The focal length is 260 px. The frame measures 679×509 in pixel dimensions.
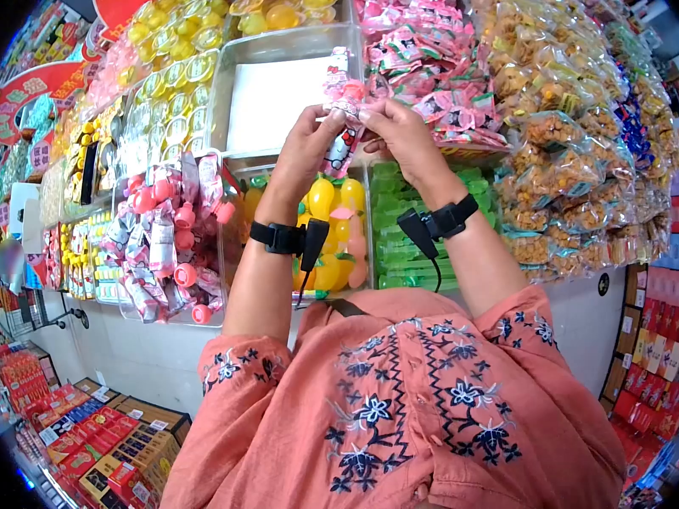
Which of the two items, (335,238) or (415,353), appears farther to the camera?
(335,238)

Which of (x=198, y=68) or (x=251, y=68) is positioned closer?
(x=198, y=68)

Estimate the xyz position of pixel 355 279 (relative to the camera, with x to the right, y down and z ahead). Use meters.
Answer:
(0.033, 0.053, 0.555)

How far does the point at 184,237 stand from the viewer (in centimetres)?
33.2

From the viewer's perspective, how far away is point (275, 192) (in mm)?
304

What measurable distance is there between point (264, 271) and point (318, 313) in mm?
176

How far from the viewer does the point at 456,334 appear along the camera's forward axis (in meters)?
0.253

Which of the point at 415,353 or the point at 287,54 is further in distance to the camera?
the point at 287,54

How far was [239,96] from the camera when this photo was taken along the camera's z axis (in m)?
0.487

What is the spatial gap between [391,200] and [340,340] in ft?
1.086

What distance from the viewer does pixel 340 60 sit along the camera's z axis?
0.444 m

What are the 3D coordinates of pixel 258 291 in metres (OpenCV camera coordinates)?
(-0.098, 0.045, 0.303)

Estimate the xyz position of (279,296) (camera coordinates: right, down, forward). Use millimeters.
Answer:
(-76, 53, 320)

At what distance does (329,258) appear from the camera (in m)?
0.534

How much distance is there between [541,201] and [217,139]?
0.705 metres

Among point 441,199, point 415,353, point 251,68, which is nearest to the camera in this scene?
point 415,353

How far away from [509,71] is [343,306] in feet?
1.747

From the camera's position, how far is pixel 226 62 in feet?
1.589

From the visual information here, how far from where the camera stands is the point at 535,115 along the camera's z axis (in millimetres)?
278

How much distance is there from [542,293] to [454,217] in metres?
0.158

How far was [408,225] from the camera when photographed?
0.334 m

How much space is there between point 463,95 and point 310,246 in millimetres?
403

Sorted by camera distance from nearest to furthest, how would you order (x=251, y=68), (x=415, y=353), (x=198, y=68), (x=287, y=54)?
(x=415, y=353), (x=198, y=68), (x=251, y=68), (x=287, y=54)
